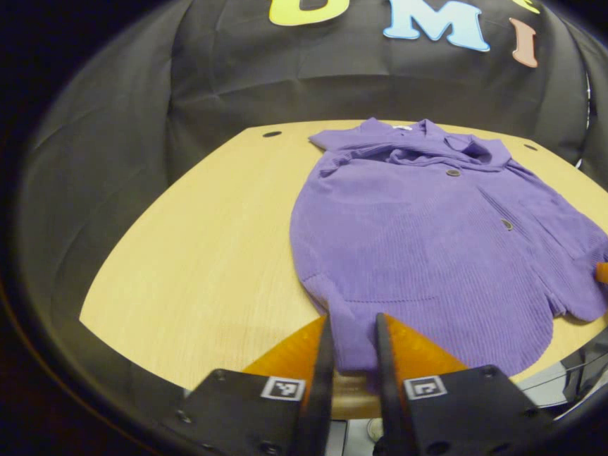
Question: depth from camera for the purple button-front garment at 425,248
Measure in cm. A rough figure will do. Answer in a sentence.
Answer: The purple button-front garment at 425,248 is at a depth of 19 centimeters.

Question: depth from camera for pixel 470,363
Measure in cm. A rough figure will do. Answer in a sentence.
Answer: Pixel 470,363 is at a depth of 10 centimeters.

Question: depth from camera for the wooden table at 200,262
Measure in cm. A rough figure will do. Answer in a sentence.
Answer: The wooden table at 200,262 is at a depth of 24 centimeters.

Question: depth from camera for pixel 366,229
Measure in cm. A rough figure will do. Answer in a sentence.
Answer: Pixel 366,229 is at a depth of 23 centimeters.

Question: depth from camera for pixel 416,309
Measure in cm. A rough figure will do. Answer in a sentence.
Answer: Pixel 416,309 is at a depth of 15 centimeters.

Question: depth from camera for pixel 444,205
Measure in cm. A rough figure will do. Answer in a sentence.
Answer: Pixel 444,205 is at a depth of 24 centimeters.

